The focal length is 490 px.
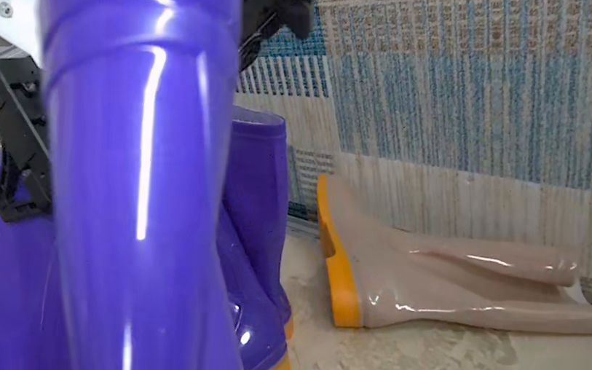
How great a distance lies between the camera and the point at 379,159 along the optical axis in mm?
767

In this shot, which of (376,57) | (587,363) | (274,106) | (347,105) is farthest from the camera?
(274,106)

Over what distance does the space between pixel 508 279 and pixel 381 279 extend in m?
0.143

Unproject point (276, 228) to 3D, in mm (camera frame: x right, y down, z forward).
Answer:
(-28, 44, 548)

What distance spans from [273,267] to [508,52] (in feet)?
1.060

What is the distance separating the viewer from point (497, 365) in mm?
579

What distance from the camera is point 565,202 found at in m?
0.654

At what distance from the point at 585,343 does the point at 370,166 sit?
1.012 feet

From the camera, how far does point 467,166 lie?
694 millimetres

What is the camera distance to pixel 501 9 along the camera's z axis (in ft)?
1.884

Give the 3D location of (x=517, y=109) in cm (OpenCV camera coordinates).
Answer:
(22.4, -7.8, 62.3)

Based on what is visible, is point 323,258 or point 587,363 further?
point 323,258

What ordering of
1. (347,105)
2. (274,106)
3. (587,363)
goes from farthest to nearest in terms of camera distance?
(274,106)
(347,105)
(587,363)

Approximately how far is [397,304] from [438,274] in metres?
0.074

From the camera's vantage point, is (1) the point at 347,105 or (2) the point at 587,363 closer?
(2) the point at 587,363

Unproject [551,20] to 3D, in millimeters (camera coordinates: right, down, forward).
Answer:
(229, -148, 558)

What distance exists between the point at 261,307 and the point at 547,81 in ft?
1.197

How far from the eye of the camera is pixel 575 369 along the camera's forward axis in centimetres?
57.2

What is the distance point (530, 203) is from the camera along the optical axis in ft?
2.218

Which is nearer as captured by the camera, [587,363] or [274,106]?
[587,363]

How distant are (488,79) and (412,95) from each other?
8.7cm

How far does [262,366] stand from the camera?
0.548 metres

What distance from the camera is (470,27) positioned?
0.598 meters
